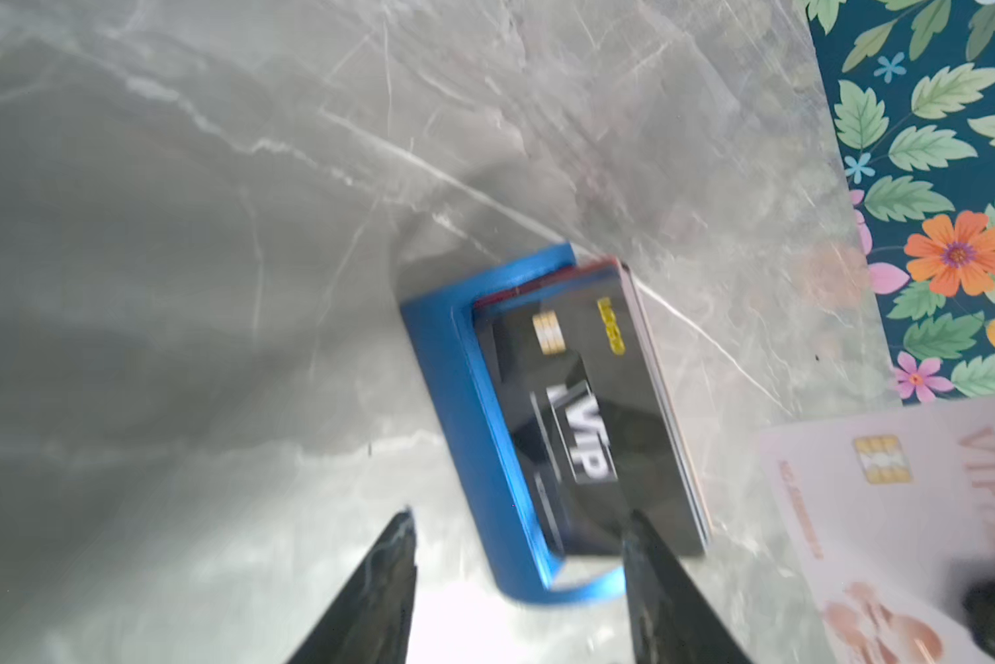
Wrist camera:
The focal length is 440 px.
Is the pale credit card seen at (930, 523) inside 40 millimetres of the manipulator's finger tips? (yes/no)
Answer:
No.
